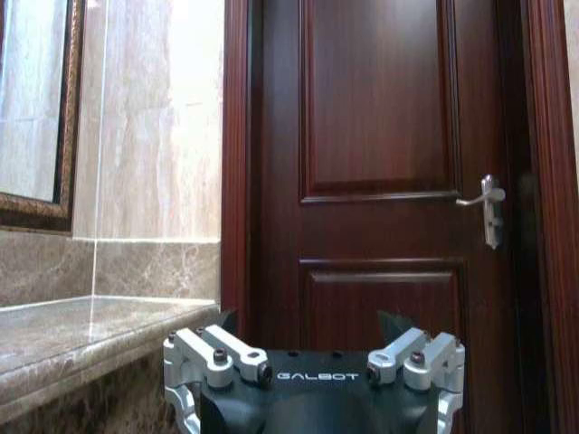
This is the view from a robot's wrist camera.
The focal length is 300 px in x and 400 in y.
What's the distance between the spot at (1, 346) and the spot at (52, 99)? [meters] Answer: 0.644 m
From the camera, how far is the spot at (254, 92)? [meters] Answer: 0.842 m
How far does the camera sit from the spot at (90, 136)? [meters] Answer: 0.864 m
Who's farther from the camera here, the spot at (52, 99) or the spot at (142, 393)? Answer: the spot at (52, 99)
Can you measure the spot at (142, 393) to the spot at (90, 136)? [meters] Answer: 0.639 m
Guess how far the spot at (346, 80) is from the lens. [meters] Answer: 0.890 m
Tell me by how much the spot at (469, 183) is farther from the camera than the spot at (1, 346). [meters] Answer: 0.440 m
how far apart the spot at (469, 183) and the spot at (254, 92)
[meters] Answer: 0.629 m
